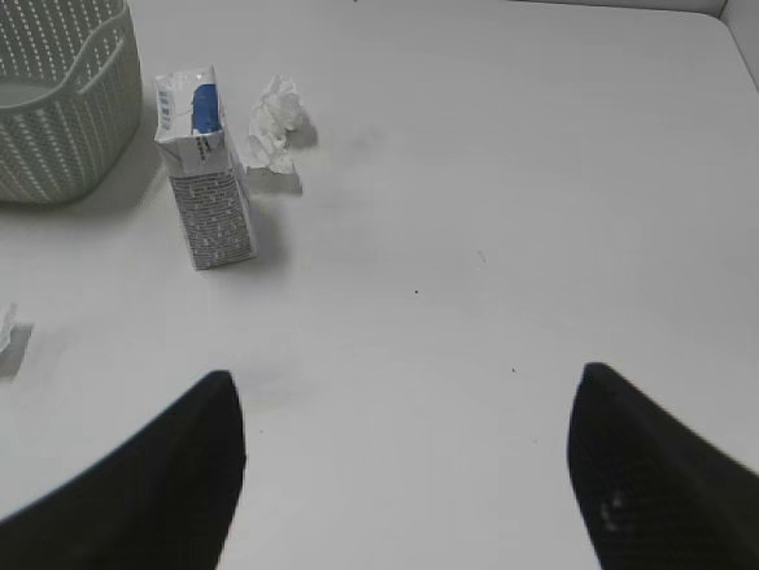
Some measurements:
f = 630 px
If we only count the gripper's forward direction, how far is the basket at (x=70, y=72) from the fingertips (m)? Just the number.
0.297
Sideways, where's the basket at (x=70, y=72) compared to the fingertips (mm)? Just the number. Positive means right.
-192
